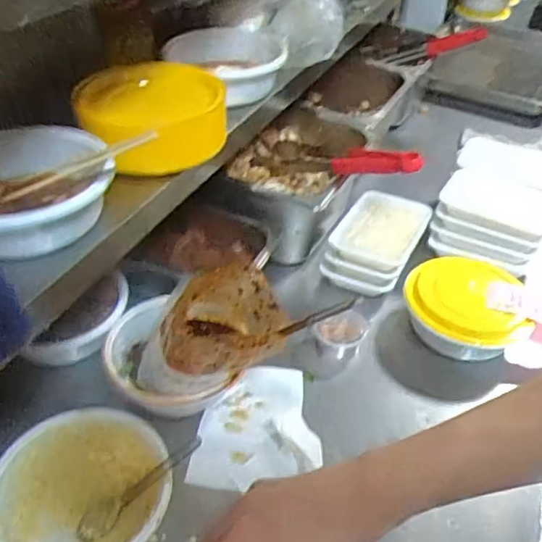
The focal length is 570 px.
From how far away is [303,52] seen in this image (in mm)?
875

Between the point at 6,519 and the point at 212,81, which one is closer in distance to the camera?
the point at 6,519

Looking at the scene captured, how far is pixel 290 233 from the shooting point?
2.831 ft

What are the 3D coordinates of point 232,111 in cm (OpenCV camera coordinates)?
(-5.3, -22.3, 80.0)

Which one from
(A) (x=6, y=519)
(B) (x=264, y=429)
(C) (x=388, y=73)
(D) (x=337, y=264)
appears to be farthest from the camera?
(C) (x=388, y=73)

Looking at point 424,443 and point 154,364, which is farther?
point 154,364

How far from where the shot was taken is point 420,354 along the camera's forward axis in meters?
0.798

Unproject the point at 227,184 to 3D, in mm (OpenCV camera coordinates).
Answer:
(-62, -123, 810)

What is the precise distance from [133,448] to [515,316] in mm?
494

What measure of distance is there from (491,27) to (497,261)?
115.4cm

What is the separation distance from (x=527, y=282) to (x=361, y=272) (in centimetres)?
27.3

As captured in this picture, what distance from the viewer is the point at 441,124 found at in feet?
4.177

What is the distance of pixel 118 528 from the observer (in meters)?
0.561

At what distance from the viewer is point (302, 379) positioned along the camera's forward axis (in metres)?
0.709

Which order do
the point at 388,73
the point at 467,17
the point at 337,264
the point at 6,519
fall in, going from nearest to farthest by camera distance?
the point at 6,519, the point at 337,264, the point at 388,73, the point at 467,17

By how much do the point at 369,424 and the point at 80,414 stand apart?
0.334 meters

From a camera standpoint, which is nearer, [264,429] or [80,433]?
[80,433]

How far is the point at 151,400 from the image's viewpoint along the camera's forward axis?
2.073ft

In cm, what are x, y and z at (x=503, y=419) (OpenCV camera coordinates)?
(15.2, 9.7, 37.3)

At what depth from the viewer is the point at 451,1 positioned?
1641 mm

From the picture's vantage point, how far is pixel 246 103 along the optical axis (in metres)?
0.789

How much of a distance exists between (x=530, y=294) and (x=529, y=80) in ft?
2.863

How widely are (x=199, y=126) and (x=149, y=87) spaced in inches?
3.97
